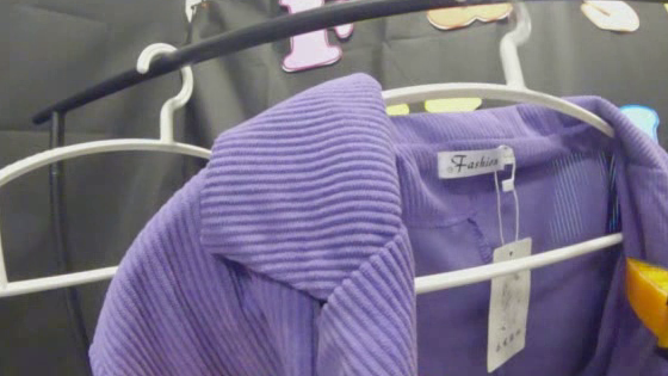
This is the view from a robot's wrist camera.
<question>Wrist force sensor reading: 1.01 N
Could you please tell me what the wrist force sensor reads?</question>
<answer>The wrist force sensor reads 1.01 N.</answer>
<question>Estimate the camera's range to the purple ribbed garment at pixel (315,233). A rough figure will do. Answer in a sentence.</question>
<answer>Seen from the camera, the purple ribbed garment at pixel (315,233) lies at a depth of 108 millimeters.</answer>
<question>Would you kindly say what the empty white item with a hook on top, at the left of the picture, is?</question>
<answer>A clothes hanger</answer>
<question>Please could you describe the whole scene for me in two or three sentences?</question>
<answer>A purple ribbed garment with a collar hangs on a white hanger, with a label inside its neck and a pale tag dangling from it. Another white hanger, with nothing on it, is to the left, and a curved black rail runs across the top. Behind them is a dark backdrop with some colourful cutout shapes, and a bit of something orange-yellow shows at the right edge.</answer>
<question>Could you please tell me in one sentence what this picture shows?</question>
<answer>A purple ribbed garment with a wide collar hangs on a white hanger from a black rail, in front of a dark backdrop.</answer>
